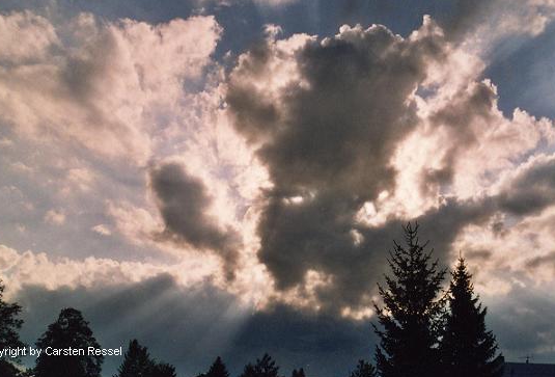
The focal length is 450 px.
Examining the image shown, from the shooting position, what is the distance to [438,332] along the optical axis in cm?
2674

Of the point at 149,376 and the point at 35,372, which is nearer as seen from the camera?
the point at 35,372

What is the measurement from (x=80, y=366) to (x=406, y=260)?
3852 centimetres

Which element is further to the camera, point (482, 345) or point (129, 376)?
point (129, 376)

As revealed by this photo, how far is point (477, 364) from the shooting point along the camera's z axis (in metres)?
28.6

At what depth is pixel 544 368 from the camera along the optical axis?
63.2 m

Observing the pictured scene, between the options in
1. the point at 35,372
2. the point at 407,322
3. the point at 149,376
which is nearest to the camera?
the point at 407,322

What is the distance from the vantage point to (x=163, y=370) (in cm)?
7453

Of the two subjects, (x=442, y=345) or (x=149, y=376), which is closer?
(x=442, y=345)

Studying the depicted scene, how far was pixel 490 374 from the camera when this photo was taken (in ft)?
93.6

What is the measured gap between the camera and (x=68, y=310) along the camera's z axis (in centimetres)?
5268

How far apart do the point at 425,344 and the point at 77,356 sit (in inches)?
1542

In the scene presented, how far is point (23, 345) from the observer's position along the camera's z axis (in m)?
39.4

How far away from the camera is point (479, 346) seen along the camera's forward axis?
29270mm

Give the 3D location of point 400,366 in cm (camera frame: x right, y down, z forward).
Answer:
(725, 1034, 2629)

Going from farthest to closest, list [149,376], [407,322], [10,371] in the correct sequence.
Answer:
[149,376] → [10,371] → [407,322]

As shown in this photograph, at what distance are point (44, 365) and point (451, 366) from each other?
40.9 meters

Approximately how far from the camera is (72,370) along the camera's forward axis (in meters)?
48.6

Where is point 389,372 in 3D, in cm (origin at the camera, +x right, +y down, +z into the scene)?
(667, 1084, 2667)

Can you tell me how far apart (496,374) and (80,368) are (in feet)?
134

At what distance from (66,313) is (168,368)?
2873 centimetres

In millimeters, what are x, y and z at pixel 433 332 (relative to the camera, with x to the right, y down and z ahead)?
(9297, 8570, 26587)

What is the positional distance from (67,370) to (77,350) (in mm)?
2549
